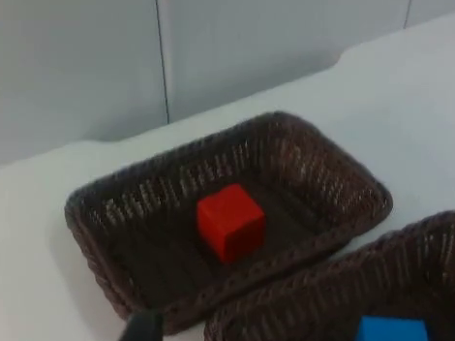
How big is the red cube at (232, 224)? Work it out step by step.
Real size ≈ 6.8 cm
Edge pixels: (217, 193), (247, 254)
Size in the image = sqrt((247 - 217)^2 + (254 - 193)^2) = 68 px
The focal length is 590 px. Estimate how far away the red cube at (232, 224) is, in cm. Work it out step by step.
Distance = focal length * real size / size in the image = 590 * 6.8 / 68 = 59.0 cm
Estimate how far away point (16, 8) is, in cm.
64.3
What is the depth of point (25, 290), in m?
0.621
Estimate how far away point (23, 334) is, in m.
0.582
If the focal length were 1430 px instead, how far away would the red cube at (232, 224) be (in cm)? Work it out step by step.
Distance = focal length * real size / size in the image = 1430 * 6.8 / 68 = 143.0 cm
